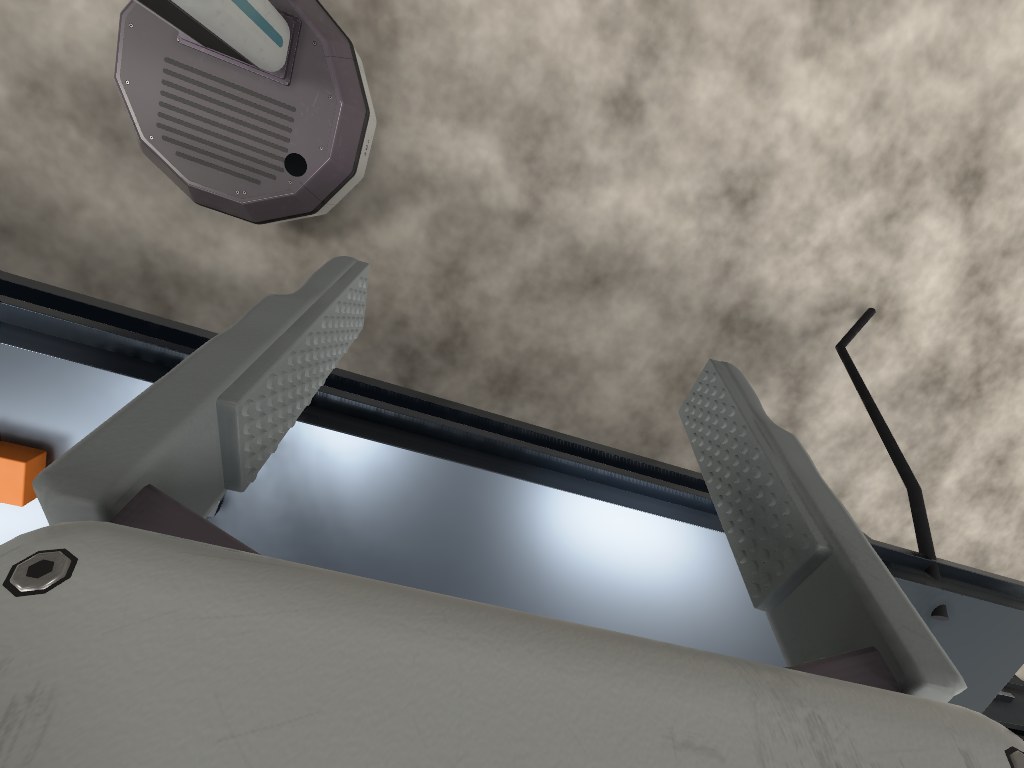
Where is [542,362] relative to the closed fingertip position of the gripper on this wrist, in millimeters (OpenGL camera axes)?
(95, 59, -1423)

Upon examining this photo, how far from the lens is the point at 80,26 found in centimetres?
116.4

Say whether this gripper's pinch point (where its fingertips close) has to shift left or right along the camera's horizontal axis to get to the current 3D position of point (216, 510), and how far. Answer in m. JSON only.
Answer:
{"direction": "left", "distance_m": 0.434}

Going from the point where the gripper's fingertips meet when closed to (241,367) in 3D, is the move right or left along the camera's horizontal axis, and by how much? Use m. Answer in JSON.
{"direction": "left", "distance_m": 0.055}

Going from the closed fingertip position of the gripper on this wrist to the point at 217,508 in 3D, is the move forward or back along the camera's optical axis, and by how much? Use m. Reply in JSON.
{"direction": "forward", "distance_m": 0.533}

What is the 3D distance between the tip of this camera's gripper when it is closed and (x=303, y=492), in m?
0.66

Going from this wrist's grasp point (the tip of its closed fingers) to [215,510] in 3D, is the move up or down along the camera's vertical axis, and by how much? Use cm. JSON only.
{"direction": "down", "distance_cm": 19.5}

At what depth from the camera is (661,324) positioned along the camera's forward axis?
1569mm

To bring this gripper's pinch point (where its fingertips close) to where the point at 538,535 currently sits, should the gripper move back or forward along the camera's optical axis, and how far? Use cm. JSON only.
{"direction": "forward", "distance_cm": 62.3}

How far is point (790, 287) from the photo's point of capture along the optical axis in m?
1.57

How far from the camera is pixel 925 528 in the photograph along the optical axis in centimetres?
100.8

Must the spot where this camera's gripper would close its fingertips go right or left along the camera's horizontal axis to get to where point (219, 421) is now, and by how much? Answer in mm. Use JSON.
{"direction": "left", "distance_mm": 56}

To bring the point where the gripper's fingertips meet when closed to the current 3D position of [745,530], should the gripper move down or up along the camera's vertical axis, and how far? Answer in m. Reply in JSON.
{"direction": "down", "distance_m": 0.046}

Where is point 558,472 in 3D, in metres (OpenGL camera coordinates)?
(0.079, -0.151, -0.801)

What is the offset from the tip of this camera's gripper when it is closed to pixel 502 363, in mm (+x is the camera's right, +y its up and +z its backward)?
(-39, 55, -1410)

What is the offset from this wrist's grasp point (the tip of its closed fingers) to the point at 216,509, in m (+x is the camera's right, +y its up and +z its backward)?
(-0.433, -0.193, -0.532)

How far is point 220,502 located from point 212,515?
21mm

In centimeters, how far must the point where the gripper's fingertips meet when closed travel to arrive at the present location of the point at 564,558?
71.7
